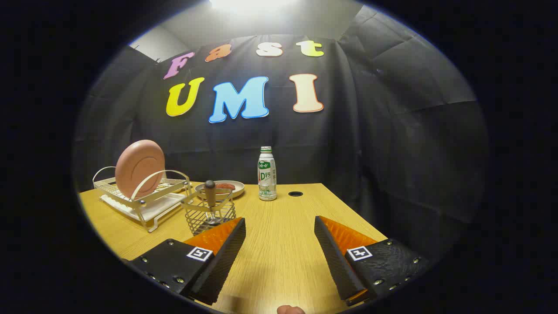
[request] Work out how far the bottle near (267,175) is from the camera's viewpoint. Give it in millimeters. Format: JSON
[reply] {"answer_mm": 443}
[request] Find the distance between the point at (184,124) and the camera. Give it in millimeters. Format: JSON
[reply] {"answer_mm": 695}
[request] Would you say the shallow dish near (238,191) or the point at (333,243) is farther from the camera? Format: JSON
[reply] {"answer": "shallow dish near (238,191)"}
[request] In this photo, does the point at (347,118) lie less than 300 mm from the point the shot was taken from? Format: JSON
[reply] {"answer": false}
